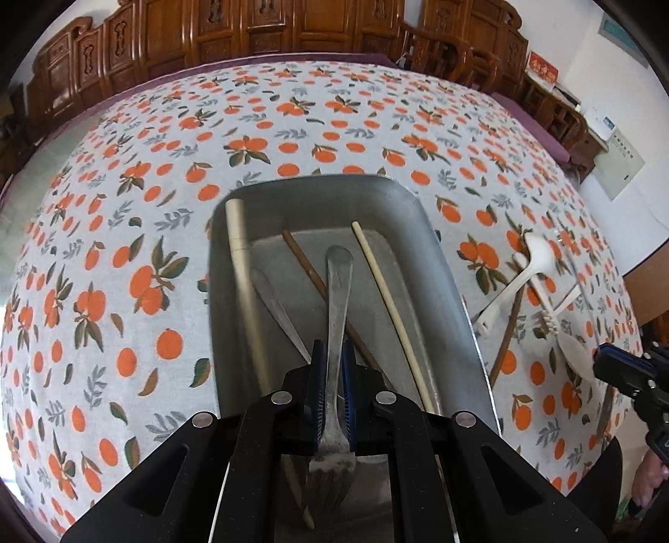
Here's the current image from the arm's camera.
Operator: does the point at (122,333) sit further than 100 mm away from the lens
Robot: Yes
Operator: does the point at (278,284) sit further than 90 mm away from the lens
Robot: Yes
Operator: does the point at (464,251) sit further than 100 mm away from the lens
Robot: Yes
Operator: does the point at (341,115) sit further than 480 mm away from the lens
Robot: No
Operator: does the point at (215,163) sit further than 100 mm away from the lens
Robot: Yes
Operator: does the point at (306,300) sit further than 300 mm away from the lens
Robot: No
